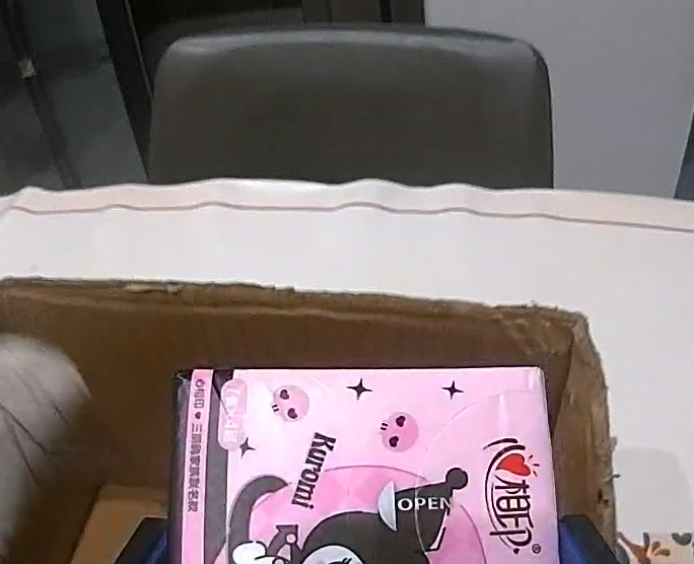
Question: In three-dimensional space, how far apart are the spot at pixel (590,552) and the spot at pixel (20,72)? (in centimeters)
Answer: 184 cm

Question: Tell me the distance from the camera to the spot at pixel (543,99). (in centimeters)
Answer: 48 cm

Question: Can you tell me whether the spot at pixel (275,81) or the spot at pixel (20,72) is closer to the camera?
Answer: the spot at pixel (275,81)

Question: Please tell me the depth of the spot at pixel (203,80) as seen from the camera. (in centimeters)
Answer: 55 cm

